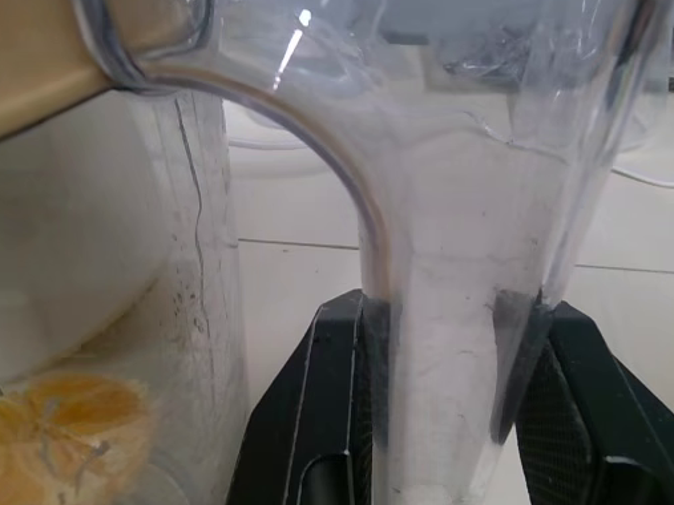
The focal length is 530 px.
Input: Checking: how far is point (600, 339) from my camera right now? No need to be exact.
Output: About 0.07 m
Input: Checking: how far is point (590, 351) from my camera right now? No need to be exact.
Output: About 0.07 m
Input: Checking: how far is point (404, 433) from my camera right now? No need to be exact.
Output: About 0.08 m
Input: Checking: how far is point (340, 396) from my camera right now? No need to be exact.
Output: About 0.06 m
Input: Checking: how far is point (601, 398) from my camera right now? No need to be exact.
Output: About 0.06 m
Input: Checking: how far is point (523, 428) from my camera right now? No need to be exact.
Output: About 0.08 m
